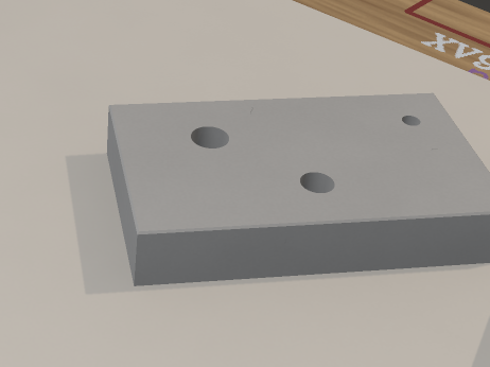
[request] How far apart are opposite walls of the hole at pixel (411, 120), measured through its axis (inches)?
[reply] Roughly 0.2 inches.
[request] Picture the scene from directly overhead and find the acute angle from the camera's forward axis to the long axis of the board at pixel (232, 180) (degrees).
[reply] Roughly 72 deg.
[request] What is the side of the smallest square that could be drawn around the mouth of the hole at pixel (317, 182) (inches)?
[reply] Roughly 0.3 inches.
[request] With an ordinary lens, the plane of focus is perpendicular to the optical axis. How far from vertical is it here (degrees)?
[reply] Roughly 37 deg.
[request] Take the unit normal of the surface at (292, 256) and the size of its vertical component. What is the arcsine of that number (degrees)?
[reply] Roughly 0 deg.
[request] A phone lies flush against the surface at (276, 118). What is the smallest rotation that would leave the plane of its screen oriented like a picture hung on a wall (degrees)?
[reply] Roughly 90 deg.
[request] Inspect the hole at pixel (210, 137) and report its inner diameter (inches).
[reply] Roughly 0.4 inches.
